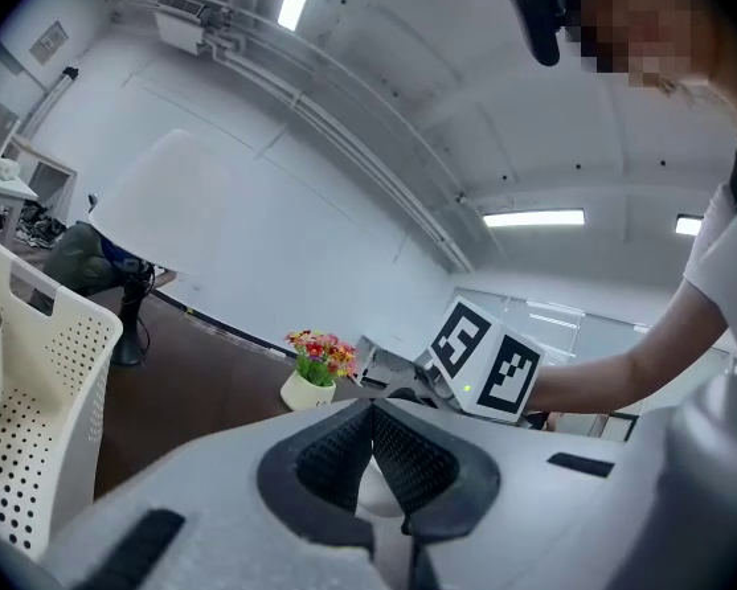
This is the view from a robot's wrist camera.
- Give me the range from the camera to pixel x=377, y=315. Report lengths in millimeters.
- 3225 millimeters
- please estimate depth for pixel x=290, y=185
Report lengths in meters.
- 2.285 meters
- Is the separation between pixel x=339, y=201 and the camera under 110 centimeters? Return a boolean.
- False
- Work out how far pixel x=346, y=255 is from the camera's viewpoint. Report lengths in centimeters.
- 281.5 centimeters
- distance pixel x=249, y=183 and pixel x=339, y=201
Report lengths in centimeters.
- 120.2 centimeters
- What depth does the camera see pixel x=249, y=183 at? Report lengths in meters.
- 2.025 meters
